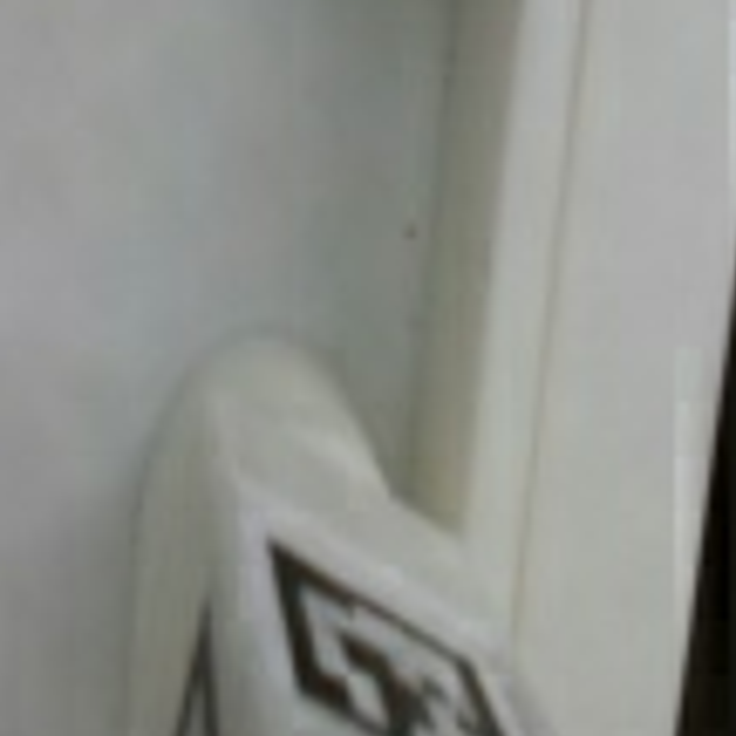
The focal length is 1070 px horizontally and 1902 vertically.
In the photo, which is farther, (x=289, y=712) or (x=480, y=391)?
(x=480, y=391)

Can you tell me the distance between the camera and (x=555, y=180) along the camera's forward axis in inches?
4.62

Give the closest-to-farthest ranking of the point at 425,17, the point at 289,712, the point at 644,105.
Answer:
the point at 289,712 → the point at 644,105 → the point at 425,17

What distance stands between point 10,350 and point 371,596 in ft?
0.200

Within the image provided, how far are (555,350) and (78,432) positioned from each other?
6.1cm

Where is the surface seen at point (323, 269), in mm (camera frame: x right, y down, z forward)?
(-6, -7, 141)

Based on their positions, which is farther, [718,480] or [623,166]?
[718,480]

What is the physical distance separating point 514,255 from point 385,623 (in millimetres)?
35

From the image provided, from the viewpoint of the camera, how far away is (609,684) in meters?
0.126

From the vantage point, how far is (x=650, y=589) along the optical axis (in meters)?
0.125

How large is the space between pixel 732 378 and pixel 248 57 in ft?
0.238

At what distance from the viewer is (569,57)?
0.116 metres

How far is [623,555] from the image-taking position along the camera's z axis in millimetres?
124

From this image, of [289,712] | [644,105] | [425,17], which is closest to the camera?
[289,712]

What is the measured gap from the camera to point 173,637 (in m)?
0.105

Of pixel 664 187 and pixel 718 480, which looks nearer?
pixel 664 187

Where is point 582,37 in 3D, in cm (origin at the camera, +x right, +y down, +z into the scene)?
(2.3, -2.0, 11.6)

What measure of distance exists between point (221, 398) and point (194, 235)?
14 millimetres

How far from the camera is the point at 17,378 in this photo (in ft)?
0.443

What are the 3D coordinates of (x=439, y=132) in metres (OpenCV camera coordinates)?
(0.009, -0.017, 0.141)

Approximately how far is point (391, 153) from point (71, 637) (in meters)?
0.055

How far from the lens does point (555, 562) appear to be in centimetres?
12.3

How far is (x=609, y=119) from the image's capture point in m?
0.118
